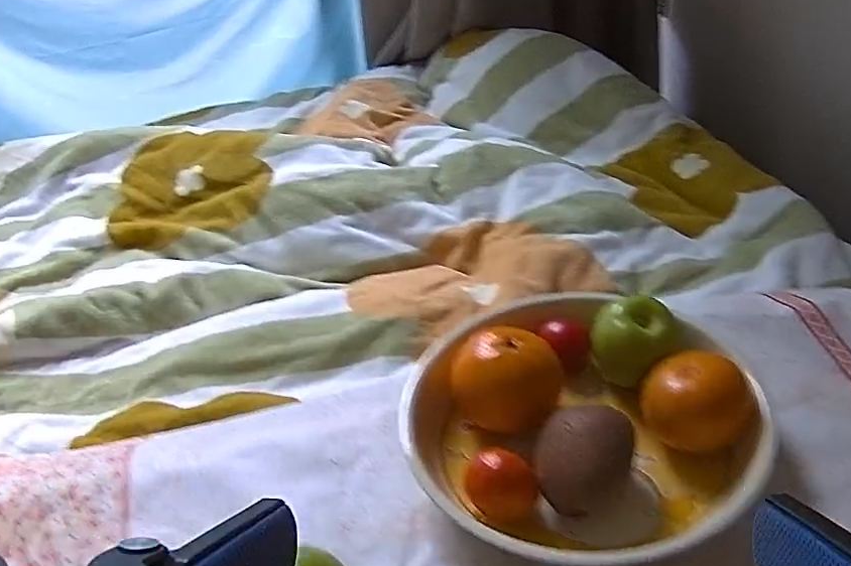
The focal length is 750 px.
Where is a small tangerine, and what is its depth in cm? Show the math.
Location: (499, 482)
Endpoints: (461, 476), (536, 497)
Span in pixels = √((536 - 461)² + (497 - 476)²) = 78 px
Real span ≈ 3.7 cm
Distance from the camera = focal length × real span / span in pixels = 750 × 3.7 / 78 = 35.6 cm
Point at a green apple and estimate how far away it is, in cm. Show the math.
Location: (633, 332)
Endpoints: (596, 367), (665, 306)
Span in pixels = √((665 - 596)² + (367 - 306)²) = 92 px
Real span ≈ 5.4 cm
Distance from the camera = focal length × real span / span in pixels = 750 × 5.4 / 92 = 44.0 cm
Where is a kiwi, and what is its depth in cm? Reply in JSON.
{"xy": [584, 458], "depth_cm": 35.9}
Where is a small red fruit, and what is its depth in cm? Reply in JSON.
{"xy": [565, 341], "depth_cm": 45.0}
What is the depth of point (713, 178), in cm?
95.7
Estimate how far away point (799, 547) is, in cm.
12.1
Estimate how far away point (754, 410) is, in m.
0.397
